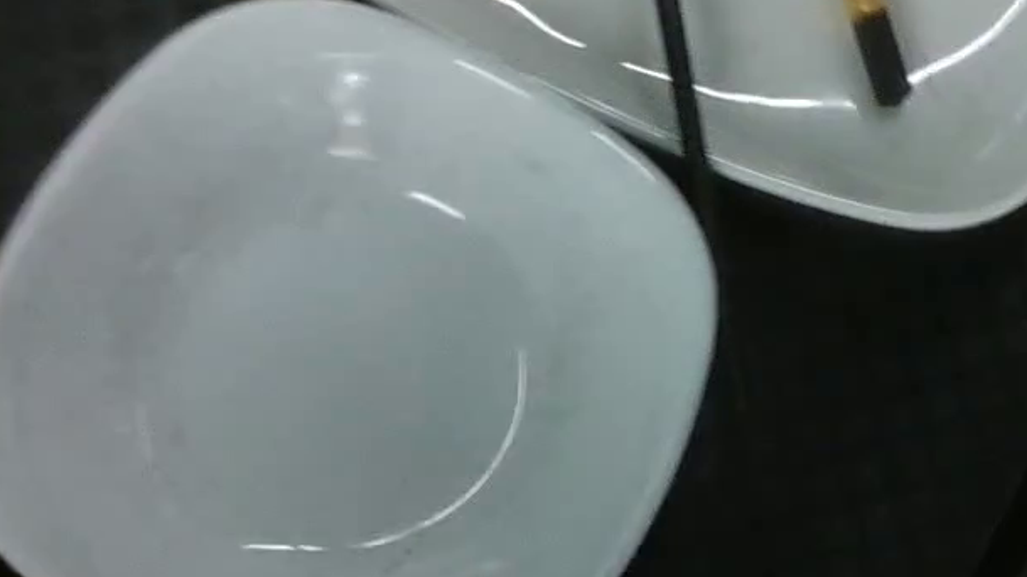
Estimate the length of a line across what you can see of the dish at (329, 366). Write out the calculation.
Physical size ≈ 12.8 cm
Opposite edges: (26, 204), (641, 535)
Size in pixels = √((641 − 26)² + (535 − 204)²) = 698 px
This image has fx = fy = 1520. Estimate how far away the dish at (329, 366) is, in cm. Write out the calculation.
Distance from the camera = focal length × physical size ÷ size in pixels = 1520 × 12.8 ÷ 698 = 27.9 cm
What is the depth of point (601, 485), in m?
0.300
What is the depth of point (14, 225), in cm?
30.2
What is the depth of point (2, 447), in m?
0.272
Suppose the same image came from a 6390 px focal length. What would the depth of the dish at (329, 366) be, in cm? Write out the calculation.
Distance from the camera = focal length × physical size ÷ size in pixels = 6390 × 12.8 ÷ 698 = 117.2 cm
